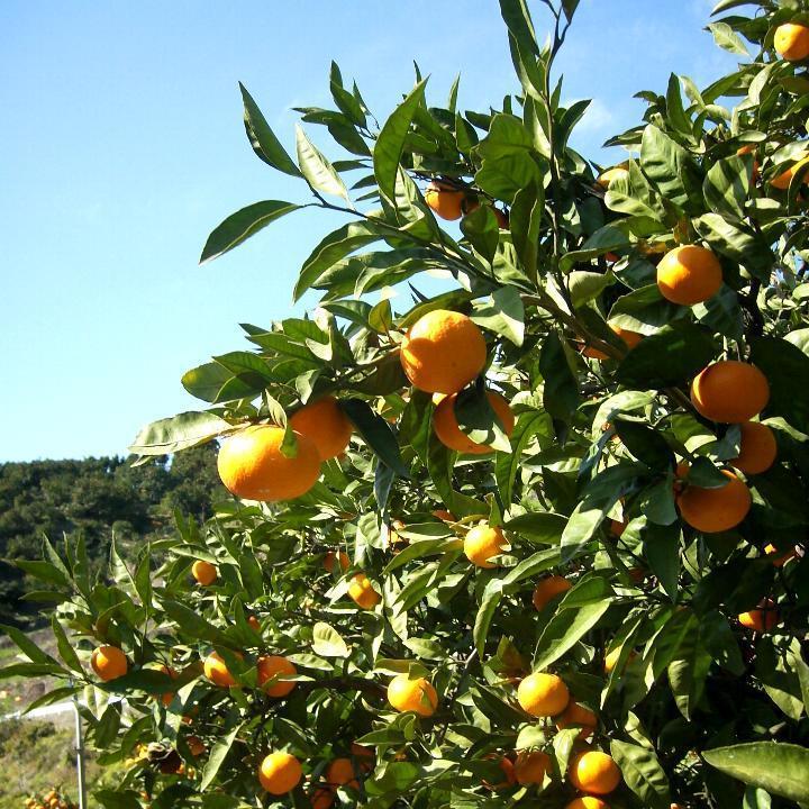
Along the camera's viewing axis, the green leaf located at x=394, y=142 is 814 mm out.
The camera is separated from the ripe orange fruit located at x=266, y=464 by 798 mm.
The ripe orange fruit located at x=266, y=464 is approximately 69 mm in width.
